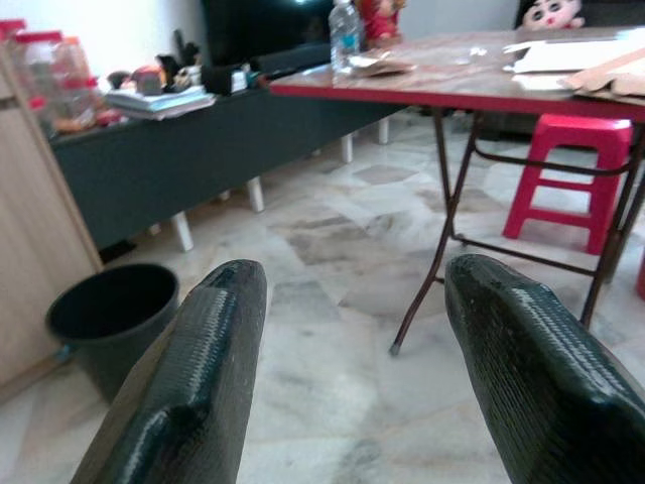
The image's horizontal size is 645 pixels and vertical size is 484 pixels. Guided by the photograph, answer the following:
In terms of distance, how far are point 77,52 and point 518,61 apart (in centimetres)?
127.1

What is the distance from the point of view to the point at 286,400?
1026mm

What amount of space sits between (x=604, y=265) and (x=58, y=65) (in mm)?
1529

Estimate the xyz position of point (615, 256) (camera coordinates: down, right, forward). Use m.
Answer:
(0.038, 0.709, 1.011)

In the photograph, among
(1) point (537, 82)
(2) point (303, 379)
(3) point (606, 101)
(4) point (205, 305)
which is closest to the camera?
(4) point (205, 305)

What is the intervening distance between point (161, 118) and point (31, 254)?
1.785 feet

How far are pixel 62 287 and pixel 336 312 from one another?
30.37 inches

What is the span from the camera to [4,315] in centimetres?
101.2

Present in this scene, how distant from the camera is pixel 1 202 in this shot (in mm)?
940

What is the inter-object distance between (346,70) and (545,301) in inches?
32.94

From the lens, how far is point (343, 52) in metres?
0.83

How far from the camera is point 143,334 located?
3.023 feet

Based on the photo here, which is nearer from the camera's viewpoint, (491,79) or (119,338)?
(491,79)

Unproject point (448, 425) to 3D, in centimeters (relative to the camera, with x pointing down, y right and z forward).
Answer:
(42.2, 27.8, 93.9)

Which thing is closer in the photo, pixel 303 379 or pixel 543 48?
pixel 543 48

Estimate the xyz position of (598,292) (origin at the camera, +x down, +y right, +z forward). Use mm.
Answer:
(122, 638, 967)

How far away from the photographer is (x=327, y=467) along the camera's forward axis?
2.875ft

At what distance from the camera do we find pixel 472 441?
2.964 feet

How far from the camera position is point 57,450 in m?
0.95

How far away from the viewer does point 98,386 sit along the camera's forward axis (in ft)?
3.26

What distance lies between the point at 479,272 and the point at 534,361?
1.07 inches

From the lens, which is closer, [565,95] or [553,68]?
[565,95]

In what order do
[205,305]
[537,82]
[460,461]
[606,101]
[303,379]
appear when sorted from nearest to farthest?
[205,305], [606,101], [537,82], [460,461], [303,379]
